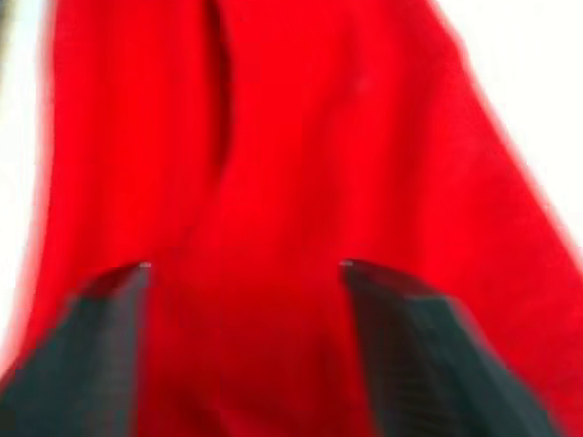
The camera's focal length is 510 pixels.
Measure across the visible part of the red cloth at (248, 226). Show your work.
True size ≈ 12.7 cm
Edges: (46, 226), (550, 226)
Apparent size = 550 - 46 = 504 px
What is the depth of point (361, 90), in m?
0.152
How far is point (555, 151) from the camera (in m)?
0.135
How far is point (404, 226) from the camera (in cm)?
12.4
